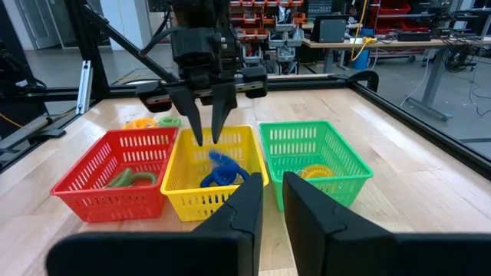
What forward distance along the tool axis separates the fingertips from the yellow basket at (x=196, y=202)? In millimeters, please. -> Around 123 mm.
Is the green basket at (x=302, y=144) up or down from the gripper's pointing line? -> Down.
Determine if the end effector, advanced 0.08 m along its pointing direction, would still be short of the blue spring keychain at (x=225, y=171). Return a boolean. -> True
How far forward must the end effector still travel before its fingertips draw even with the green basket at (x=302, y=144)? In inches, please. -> Around 10.7 in.
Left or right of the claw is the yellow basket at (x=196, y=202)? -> Left.
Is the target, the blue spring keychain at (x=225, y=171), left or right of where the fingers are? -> Left.
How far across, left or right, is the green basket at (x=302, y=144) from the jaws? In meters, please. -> 0.076 m to the right.
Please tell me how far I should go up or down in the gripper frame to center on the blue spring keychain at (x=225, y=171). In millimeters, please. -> 94 mm down.
